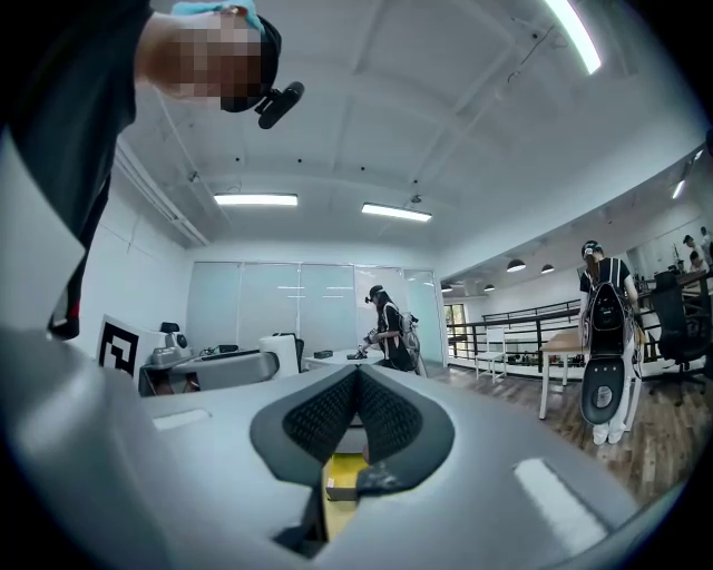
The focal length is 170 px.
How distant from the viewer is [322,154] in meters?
2.214

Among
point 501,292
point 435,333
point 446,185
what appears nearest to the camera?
point 446,185

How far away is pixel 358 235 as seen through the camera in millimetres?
3506

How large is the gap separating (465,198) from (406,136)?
1.892 meters

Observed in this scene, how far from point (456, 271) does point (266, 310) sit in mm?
3824

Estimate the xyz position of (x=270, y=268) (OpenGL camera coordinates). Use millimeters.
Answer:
(-1636, 267, -2864)

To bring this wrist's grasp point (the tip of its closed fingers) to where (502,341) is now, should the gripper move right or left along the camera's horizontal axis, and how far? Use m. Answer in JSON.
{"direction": "right", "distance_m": 2.387}

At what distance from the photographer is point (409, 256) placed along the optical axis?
12.188 ft

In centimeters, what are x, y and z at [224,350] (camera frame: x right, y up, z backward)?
(-172.7, -85.3, -173.2)

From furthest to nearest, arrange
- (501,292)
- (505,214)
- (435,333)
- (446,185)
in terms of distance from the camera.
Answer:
(501,292) > (435,333) > (446,185) > (505,214)

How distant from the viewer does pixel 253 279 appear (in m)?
2.736

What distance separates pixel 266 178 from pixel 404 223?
308.7 centimetres

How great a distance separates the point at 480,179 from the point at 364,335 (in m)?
3.746

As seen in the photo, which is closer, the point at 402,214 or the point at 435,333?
the point at 402,214

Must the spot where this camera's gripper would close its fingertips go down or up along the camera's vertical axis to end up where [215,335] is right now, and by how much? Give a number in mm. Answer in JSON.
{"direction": "down", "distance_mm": 852}

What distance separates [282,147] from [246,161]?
0.685 metres

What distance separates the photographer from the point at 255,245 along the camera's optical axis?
289.4cm

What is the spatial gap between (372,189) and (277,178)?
63.85 inches

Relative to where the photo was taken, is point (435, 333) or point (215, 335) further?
point (435, 333)

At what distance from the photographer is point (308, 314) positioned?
111.96 inches

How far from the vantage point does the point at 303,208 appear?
323.3 cm

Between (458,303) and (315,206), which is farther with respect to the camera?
(458,303)

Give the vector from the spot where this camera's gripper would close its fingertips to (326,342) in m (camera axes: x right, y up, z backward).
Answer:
(-0.561, -0.968, -2.694)

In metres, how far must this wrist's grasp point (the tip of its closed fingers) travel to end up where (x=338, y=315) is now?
2.935

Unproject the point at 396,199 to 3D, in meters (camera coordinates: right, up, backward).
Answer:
(0.716, 1.658, -3.103)

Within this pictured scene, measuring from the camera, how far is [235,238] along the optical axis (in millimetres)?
2809

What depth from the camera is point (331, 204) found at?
3.193 metres
